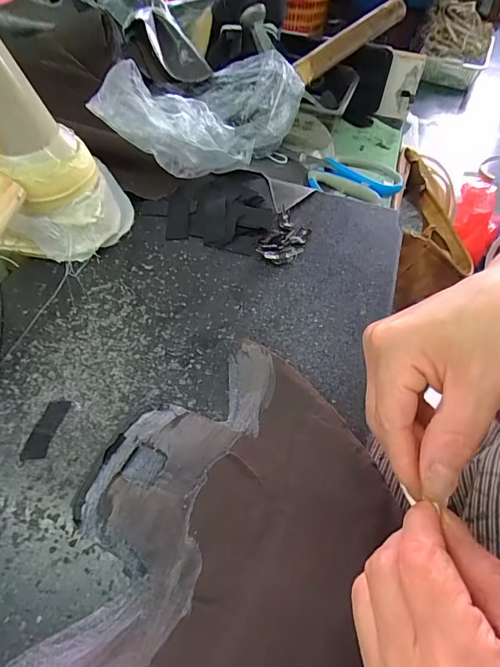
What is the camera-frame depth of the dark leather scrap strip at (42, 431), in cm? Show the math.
Edges: (61, 399), (29, 461)
True span across the line of sight ~ 4.4 cm
Apparent span = sqrt((61 - 29)**2 + (461 - 399)**2) = 70 px
Focal length ~ 410 px
Depth = focal length * true span / apparent span = 410 * 4.4 / 70 = 25.8 cm
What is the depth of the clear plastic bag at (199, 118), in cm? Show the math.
Edges: (86, 105), (303, 92)
True span across the line of sight ~ 22.5 cm
Apparent span = sqrt((303 - 86)**2 + (105 - 92)**2) = 217 px
Depth = focal length * true span / apparent span = 410 * 22.5 / 217 = 42.5 cm
